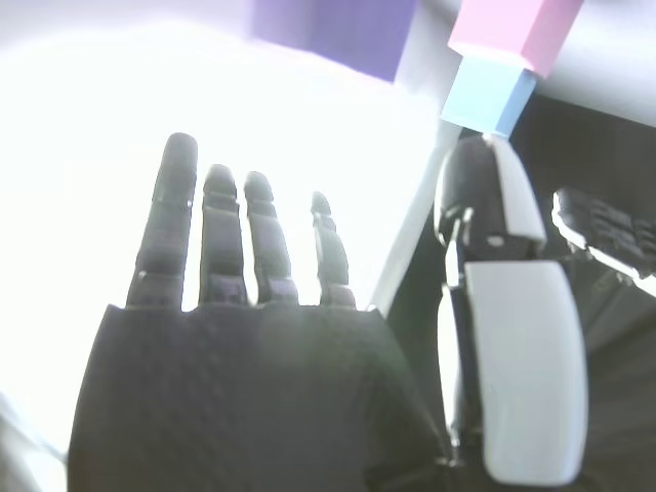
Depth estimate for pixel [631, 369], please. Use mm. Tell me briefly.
Pixel [631, 369] has a depth from the camera of 726 millimeters.
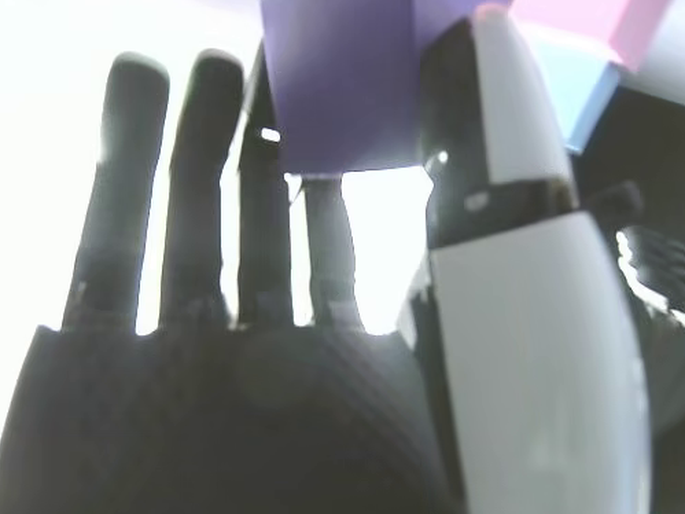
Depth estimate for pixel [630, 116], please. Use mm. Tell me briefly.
Pixel [630, 116] has a depth from the camera of 688 millimeters.
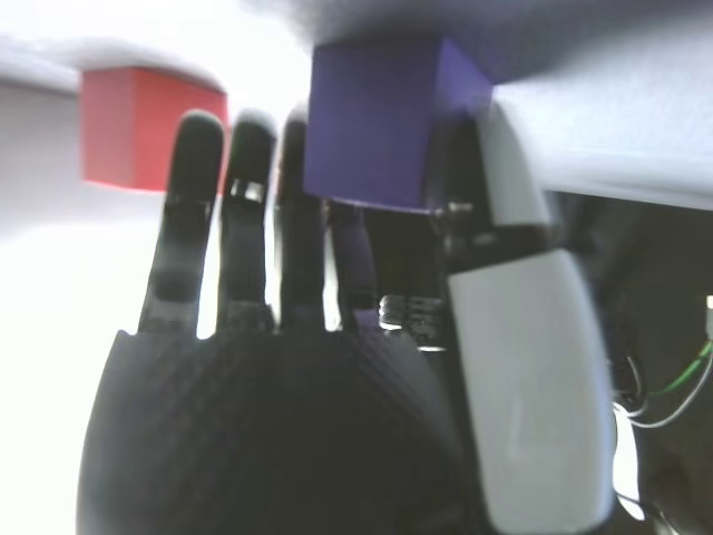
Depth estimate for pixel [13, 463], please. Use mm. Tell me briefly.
Pixel [13, 463] has a depth from the camera of 363 millimeters.
